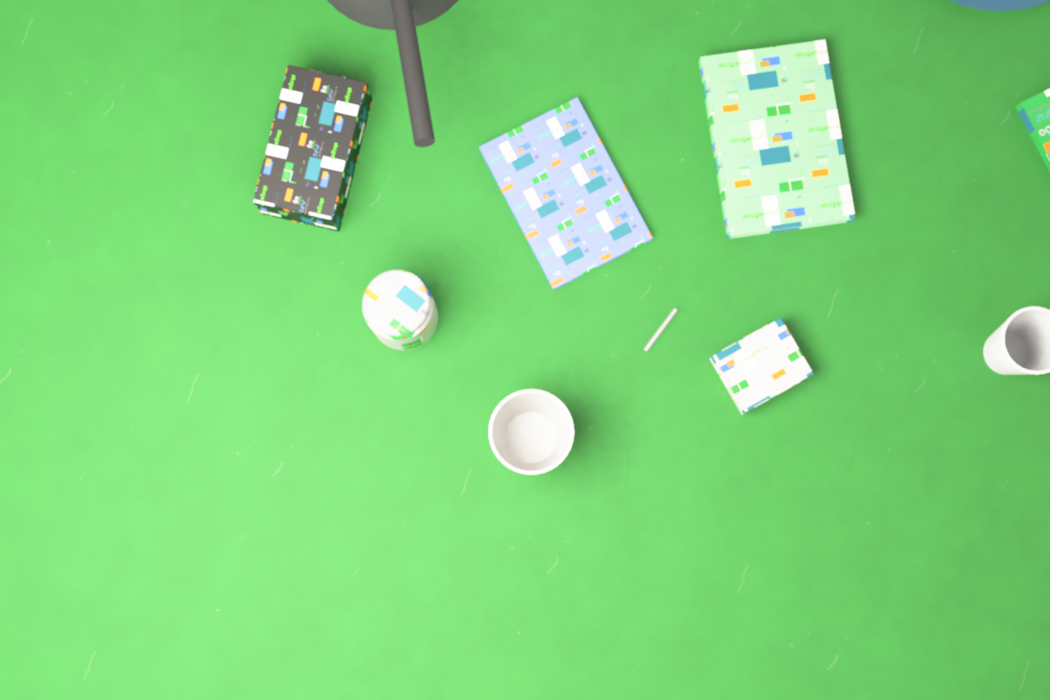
From this vantage point, how far off is the box at <761, 365>?
a) 1.77 meters
b) 3.58 meters
Answer: a) 1.77 meters
Give me the depth of the book at <776, 139>.
a) 8.44 meters
b) 3.91 meters
c) 1.81 meters
Answer: c) 1.81 meters
How much distance separates the camera from the surface at <581, 111>?
a) 4.86 meters
b) 2.98 meters
c) 1.82 meters
d) 7.95 meters
Answer: c) 1.82 meters
How distant is the surface at <495, 422> from the box at <761, 365>?
a) 0.19 meters
b) 0.30 meters
Answer: b) 0.30 meters
the depth at the surface at <311, 125>?
a) 1.76 meters
b) 0.88 meters
c) 0.44 meters
d) 3.52 meters
Answer: a) 1.76 meters
How far into the scene is the surface at <376, 3>, counting from the camera?
a) 1.75 meters
b) 1.16 meters
Answer: a) 1.75 meters
How far into the scene is the surface at <782, 106>, counting from the camera?
a) 1.81 meters
b) 3.90 meters
Answer: a) 1.81 meters
I want to know how far the surface at <87, 220> is from the camera.
a) 1.16 meters
b) 1.81 meters
Answer: b) 1.81 meters
